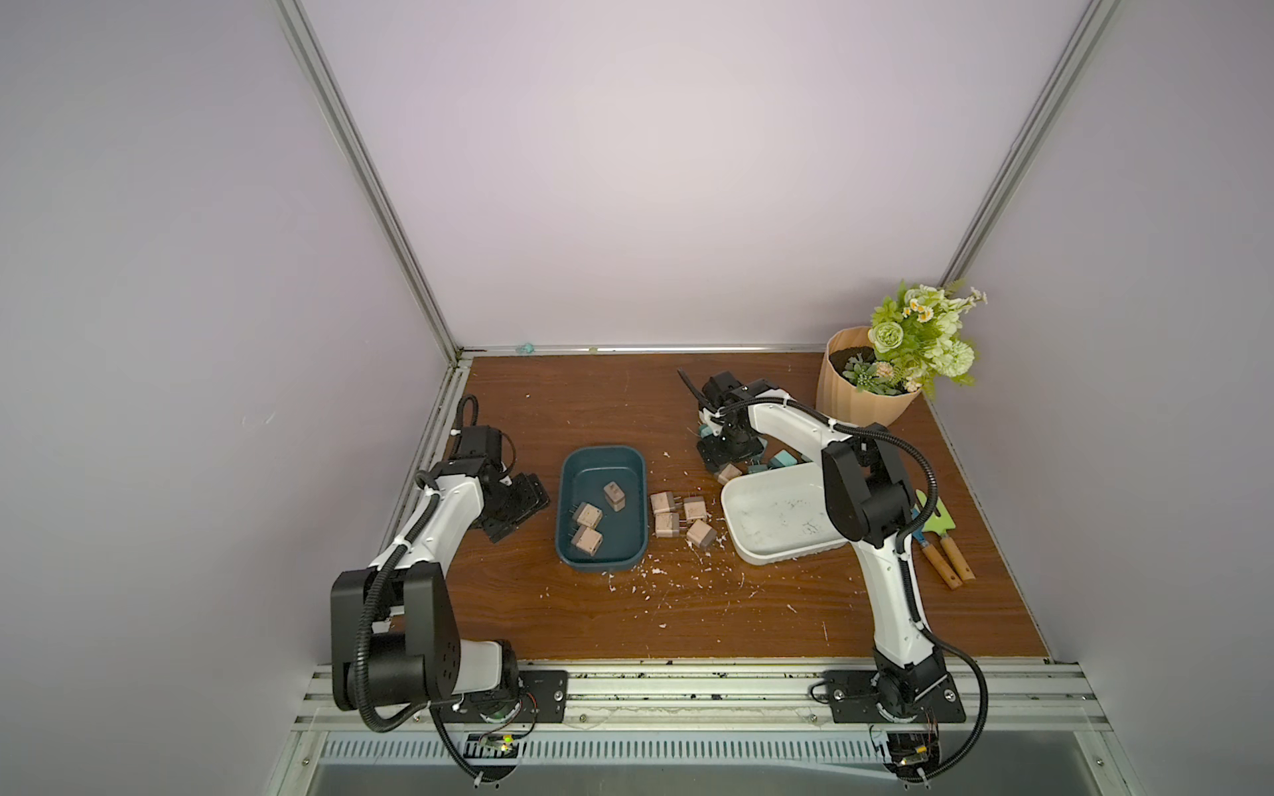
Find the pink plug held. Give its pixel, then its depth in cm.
(587, 513), 91.6 cm
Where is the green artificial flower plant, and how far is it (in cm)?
(914, 336), 87.1 cm
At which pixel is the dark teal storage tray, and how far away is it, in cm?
(586, 471), 99.5 cm
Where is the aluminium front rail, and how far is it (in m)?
(1026, 698), 0.757 m
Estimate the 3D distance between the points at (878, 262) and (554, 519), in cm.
87.2
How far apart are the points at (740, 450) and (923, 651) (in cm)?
40.3
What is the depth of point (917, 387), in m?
0.91
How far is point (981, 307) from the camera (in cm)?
86.6
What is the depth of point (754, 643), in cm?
80.0
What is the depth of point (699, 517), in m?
0.92
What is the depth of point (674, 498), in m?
0.94
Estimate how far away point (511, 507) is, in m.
0.77
